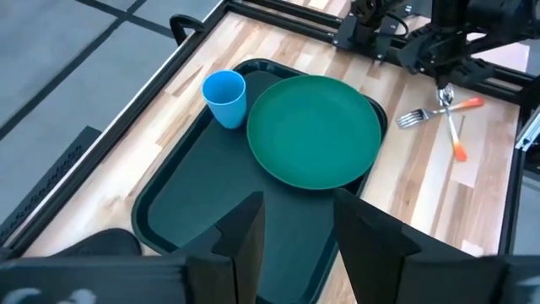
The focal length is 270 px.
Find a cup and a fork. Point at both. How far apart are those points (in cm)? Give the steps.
Cup: pixel (224, 84), depth: about 52.1 cm
Fork: pixel (418, 115), depth: about 55.9 cm
Gap in the image plane: about 39.7 cm
Depth gap = 55.9 - 52.1 = 3.8 cm
Total distance = sqrt(gap in the image plane^2 + depth gap^2) = sqrt(39.7^2 + 3.8^2) = 39.9 cm
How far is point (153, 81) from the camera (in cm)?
60.8
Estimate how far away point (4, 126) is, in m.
1.593
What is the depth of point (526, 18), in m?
0.383
